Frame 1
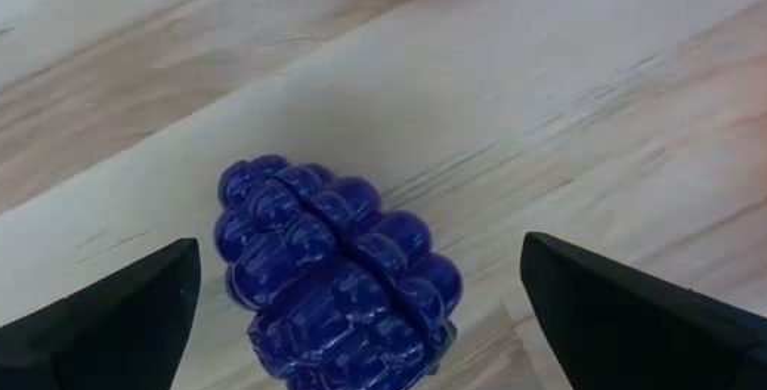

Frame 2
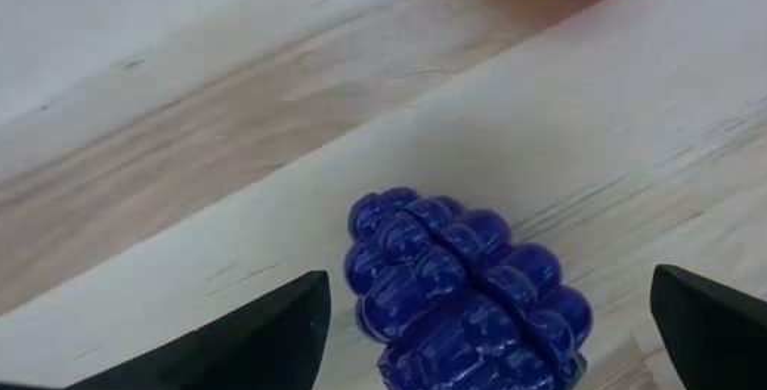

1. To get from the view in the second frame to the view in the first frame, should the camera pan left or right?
Right
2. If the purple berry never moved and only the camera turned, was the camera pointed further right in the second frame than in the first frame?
No
